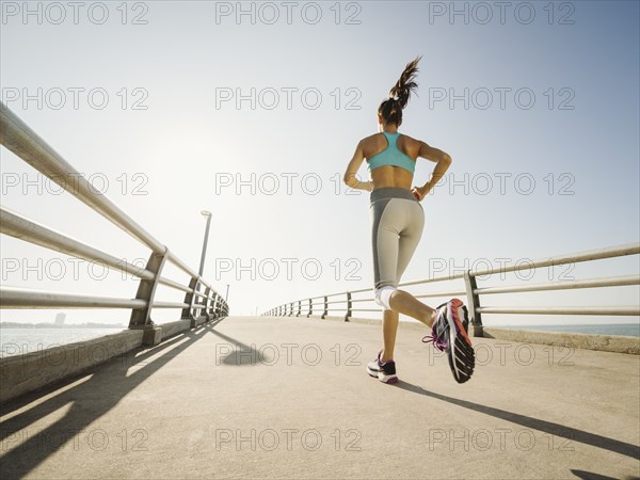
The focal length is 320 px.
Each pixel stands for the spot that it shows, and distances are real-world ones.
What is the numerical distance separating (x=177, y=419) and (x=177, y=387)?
61cm

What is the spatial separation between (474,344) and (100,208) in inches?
187

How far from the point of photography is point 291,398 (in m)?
1.99

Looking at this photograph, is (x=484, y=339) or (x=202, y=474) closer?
(x=202, y=474)

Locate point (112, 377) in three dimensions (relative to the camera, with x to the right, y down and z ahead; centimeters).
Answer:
(-151, 100, 231)

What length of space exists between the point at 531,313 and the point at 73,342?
5008 mm

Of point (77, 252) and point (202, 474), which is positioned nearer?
point (202, 474)

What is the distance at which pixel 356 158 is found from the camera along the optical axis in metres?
2.88

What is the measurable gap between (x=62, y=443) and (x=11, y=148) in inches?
61.0

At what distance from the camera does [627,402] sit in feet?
6.60

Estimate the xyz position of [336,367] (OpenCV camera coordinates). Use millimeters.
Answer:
(155, 1198, 2984)

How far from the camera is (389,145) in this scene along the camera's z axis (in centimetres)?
284

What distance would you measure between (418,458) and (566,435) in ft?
2.78

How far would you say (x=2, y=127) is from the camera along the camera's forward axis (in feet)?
5.30

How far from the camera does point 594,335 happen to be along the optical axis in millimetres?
3715

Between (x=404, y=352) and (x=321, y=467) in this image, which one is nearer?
(x=321, y=467)

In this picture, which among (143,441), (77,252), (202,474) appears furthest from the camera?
(77,252)

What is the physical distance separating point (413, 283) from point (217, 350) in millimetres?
4459

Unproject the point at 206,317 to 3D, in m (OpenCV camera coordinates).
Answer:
(-3.22, 2.19, 9.01)

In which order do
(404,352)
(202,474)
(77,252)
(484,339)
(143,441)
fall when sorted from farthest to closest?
(484,339) → (404,352) → (77,252) → (143,441) → (202,474)

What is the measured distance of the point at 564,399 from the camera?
210 centimetres

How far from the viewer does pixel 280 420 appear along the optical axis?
64.1 inches

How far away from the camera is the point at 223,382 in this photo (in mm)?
2320
